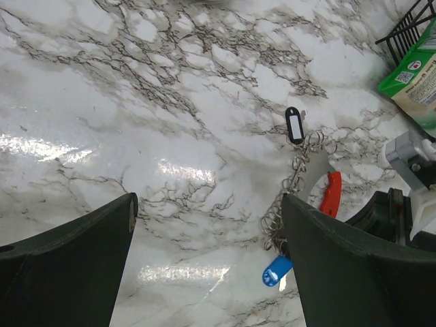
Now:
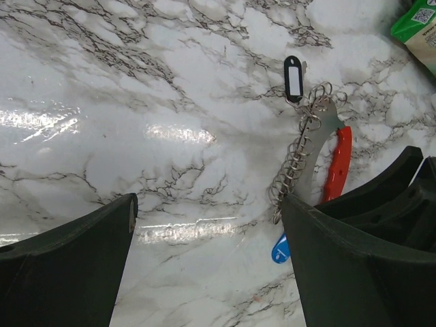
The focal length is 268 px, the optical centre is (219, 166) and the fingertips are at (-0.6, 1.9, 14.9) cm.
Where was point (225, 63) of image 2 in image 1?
[237, 104]
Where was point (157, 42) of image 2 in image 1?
[186, 85]
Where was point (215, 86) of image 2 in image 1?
[229, 122]
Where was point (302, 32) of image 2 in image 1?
[301, 84]
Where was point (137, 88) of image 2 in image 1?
[168, 118]
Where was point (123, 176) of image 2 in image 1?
[150, 185]
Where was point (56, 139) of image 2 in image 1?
[103, 151]
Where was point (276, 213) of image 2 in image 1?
[268, 240]
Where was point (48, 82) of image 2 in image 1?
[105, 109]
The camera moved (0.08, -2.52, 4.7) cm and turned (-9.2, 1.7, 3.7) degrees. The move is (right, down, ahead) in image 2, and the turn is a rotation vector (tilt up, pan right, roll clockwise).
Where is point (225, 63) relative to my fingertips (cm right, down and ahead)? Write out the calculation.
Match in image 1: (237, 104)
Lens distortion: small
Without the rotation = (237, 104) rotated by (9.2, -1.7, -3.7) degrees = (224, 56)
Disparity in y = 56 − 63 = -7 px, too small to triangulate
Depth ≈ 24.1 cm
Right of the camera = (x − centre x) × depth / focal length = (225 − 219) × 24.1 / 268 = 0.5 cm
Down from the camera = (y − centre y) × depth / focal length = (63 − 166) × 24.1 / 268 = -9.3 cm
From the fingertips = (right, down, depth) − fingertips = (0.5, -9.3, 24.1) − (-0.6, 1.9, 14.9) = (1.1, -11.2, 9.2) cm
If I closed now, would that point be between the fingertips? no
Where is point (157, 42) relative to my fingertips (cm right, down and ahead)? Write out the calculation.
Match in image 1: (186, 85)
Lens distortion: small, but there's too little parallax to triangulate reliably
Depth ≈ 21.0 cm
Right of the camera = (x − centre x) × depth / focal length = (157 − 219) × 21.0 / 268 = -4.9 cm
Down from the camera = (y − centre y) × depth / focal length = (42 − 166) × 21.0 / 268 = -9.7 cm
From the fingertips = (right, down, depth) − fingertips = (-4.9, -9.7, 21.0) − (-0.6, 1.9, 14.9) = (-4.3, -11.6, 6.1) cm
If I closed now, would that point be between the fingertips? no
